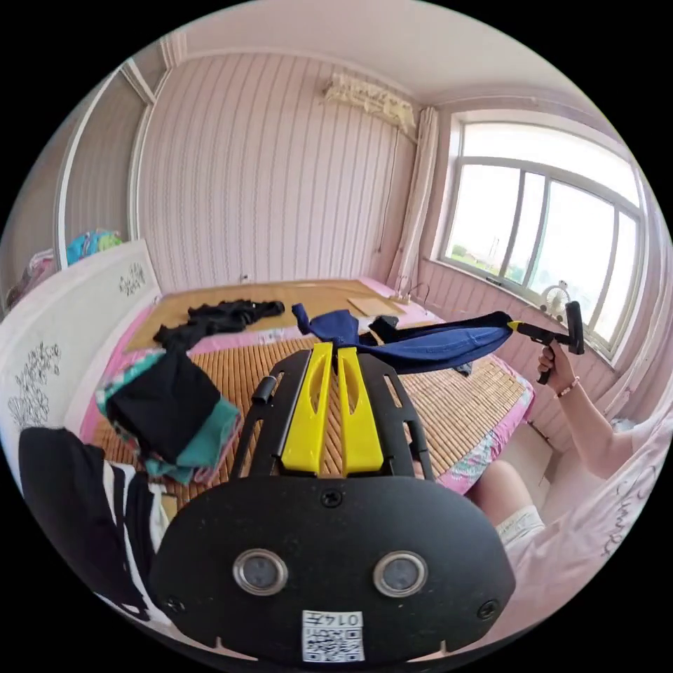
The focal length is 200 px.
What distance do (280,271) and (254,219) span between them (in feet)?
1.968

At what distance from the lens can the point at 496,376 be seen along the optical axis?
95.9cm

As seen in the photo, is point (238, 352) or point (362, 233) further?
point (362, 233)

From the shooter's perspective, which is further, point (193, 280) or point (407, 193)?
point (407, 193)

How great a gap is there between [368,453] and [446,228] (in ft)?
8.925

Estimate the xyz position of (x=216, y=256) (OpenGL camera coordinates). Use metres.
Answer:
(-1.181, 0.837, -1.554)

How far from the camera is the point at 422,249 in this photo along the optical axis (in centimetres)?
218.5

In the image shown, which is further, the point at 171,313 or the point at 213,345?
the point at 171,313

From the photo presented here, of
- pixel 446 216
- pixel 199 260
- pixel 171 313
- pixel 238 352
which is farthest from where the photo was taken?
pixel 446 216

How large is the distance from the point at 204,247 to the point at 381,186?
2006 millimetres

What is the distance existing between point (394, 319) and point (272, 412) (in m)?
1.374

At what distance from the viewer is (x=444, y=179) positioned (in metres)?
1.637

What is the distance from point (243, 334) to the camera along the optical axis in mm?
1020

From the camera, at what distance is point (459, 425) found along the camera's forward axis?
664mm

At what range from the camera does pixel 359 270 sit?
2351 millimetres

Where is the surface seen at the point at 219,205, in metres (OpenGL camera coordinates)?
(-1.090, 1.250, -1.309)

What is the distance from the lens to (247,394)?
0.675 m

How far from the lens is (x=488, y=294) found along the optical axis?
62.95 inches

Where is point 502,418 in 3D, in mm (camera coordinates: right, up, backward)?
(758, -348, -689)

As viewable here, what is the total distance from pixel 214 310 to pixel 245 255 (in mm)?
913

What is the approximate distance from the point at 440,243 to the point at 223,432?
2.690m

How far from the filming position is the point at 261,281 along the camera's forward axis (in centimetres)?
189.4

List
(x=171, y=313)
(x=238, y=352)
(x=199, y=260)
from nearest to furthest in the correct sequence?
(x=238, y=352), (x=171, y=313), (x=199, y=260)
